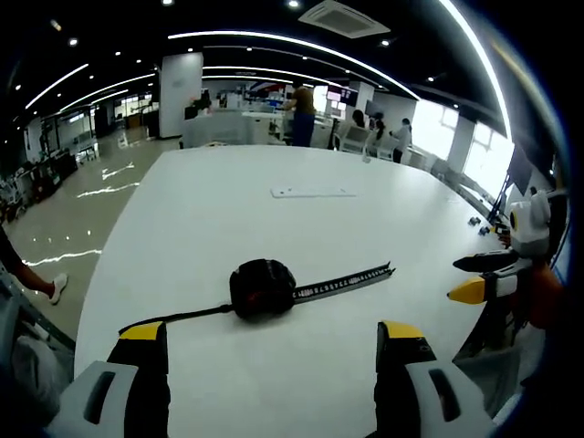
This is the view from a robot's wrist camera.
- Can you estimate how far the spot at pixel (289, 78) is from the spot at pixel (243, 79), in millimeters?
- About 1644 millimeters apart.
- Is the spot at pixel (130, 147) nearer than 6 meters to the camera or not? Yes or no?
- yes
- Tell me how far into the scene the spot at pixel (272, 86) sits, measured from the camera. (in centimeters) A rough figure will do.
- Roughly 526 centimeters from the viewpoint.
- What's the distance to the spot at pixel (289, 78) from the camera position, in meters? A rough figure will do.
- The spot at pixel (289, 78) sits about 5.30 meters away.
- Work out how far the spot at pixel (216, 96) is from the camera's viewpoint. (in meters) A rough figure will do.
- I'd say 4.95 meters.
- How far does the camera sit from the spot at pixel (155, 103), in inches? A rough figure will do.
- Its depth is about 154 inches.
